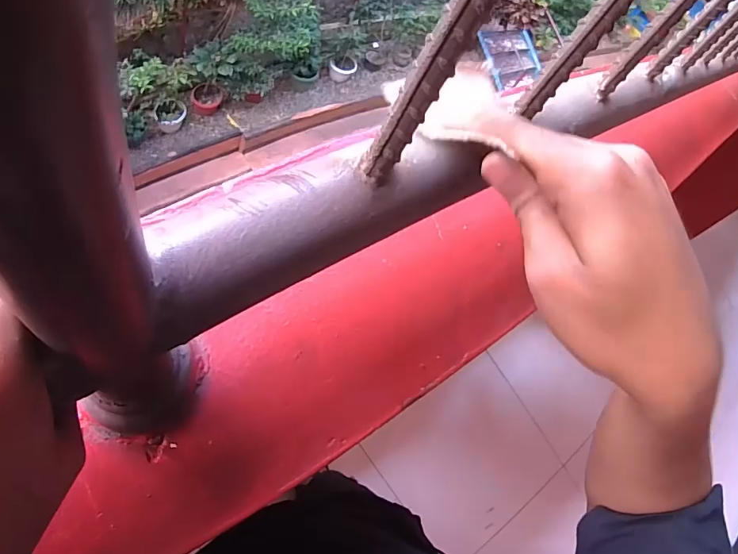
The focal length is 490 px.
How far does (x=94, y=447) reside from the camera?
0.200 metres

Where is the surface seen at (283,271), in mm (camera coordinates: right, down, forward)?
(-32, -2, 183)

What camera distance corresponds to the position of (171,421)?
0.216 meters

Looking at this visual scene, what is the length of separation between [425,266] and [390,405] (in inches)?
3.51

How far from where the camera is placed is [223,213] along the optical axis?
170 mm

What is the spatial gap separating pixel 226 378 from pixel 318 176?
11.5cm

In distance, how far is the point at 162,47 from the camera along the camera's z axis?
4716mm

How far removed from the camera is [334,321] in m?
0.266

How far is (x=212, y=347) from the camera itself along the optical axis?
240 mm

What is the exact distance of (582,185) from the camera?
0.157m

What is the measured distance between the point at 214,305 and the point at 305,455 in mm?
103

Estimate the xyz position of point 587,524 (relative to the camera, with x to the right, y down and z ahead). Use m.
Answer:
(0.156, 0.178, 0.293)

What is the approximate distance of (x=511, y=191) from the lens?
0.193m

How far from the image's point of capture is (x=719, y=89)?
2.176 ft

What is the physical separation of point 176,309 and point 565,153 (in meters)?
0.147

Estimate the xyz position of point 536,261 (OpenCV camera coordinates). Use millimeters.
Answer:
(63, -6, 177)
